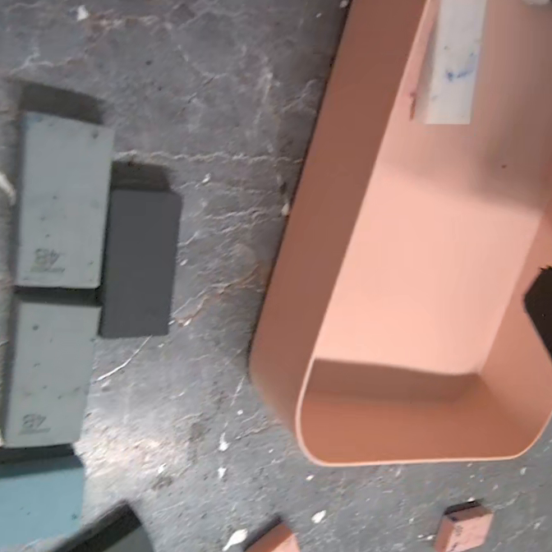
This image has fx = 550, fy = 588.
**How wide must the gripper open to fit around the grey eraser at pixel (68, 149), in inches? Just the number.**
1.0

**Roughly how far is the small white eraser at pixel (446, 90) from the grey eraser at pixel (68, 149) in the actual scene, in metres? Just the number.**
0.150

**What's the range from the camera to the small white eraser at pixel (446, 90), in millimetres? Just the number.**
214

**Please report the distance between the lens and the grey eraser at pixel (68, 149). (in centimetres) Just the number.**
15.0

